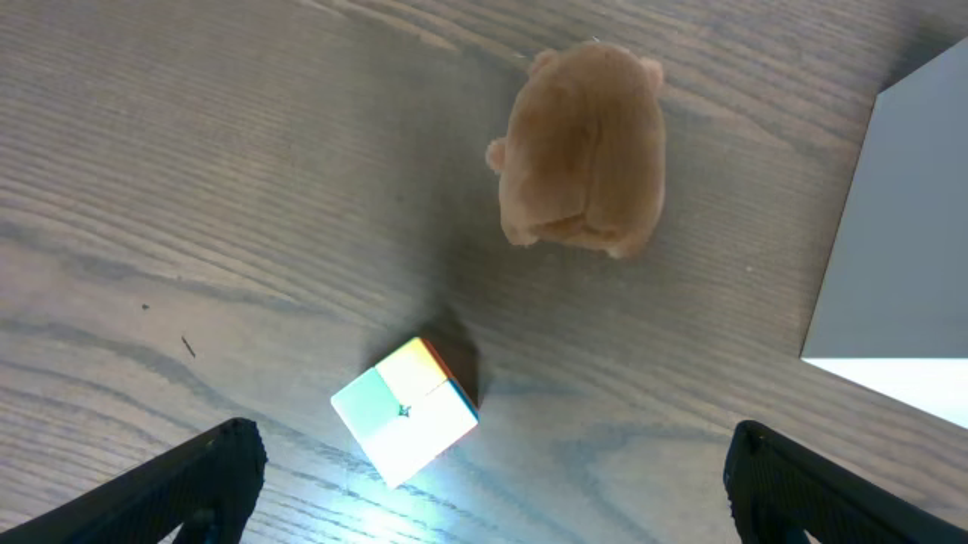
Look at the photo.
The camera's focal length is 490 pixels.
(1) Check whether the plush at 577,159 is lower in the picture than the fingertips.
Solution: No.
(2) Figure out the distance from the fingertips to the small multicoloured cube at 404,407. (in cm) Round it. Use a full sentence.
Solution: From the fingertips, the distance to the small multicoloured cube at 404,407 comes to 14 centimeters.
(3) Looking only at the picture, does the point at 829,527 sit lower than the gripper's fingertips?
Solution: Yes.
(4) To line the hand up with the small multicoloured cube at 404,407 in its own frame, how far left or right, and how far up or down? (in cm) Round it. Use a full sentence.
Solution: In the gripper frame, pointing the fingers straight at the small multicoloured cube at 404,407 calls for a shift of 4 centimeters left and 8 centimeters down.
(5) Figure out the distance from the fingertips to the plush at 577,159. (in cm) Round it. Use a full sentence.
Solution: From the fingertips, the distance to the plush at 577,159 comes to 16 centimeters.
